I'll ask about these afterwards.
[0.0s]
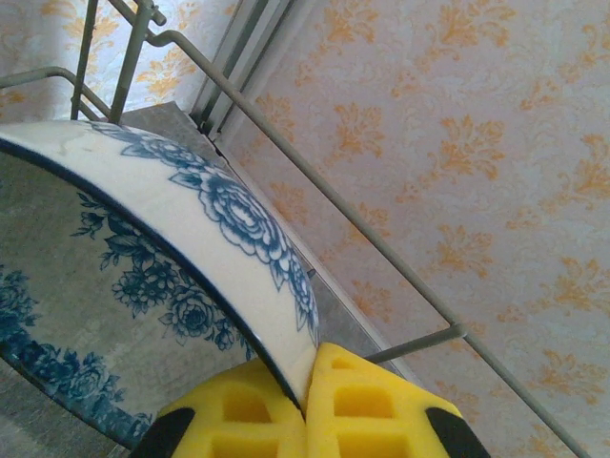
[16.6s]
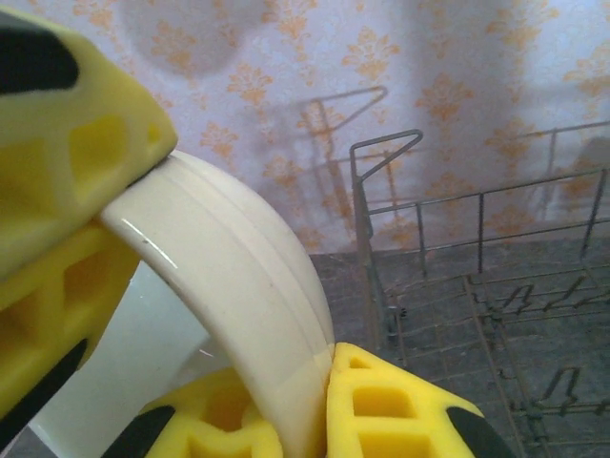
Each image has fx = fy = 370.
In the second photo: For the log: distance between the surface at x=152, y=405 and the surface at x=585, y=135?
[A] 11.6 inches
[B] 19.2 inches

[B]

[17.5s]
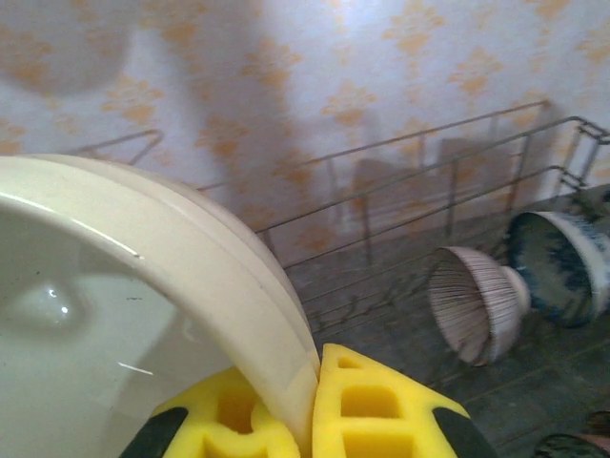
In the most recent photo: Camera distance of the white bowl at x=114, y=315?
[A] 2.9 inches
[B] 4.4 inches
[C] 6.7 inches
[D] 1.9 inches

[B]

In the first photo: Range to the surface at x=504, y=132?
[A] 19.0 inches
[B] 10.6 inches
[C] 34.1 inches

[B]

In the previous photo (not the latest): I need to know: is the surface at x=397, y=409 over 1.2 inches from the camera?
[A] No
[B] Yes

[B]

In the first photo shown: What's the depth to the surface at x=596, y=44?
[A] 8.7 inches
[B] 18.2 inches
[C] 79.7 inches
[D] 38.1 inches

[A]

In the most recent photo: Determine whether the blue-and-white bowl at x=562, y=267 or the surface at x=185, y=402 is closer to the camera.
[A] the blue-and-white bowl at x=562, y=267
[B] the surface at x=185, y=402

[B]

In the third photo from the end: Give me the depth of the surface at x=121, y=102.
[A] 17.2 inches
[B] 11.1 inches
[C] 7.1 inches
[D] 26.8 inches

[C]

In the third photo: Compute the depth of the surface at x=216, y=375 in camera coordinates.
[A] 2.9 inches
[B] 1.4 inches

[A]

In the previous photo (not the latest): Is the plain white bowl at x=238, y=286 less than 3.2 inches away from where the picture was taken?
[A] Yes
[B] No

[A]

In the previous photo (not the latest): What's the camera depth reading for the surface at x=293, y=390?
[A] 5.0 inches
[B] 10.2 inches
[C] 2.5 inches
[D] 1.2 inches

[C]

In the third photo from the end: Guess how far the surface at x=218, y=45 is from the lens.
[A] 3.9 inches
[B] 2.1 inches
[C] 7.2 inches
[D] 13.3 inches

[D]

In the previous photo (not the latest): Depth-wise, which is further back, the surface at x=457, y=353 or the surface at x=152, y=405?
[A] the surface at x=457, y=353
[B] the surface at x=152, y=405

[A]

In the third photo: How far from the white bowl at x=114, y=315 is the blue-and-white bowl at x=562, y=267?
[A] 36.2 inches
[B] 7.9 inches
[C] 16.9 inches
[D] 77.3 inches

[C]

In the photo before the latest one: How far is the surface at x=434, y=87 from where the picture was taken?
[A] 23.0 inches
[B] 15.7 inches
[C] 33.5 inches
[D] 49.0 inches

[B]

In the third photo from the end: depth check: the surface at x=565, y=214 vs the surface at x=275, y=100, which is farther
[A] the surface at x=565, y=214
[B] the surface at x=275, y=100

[B]

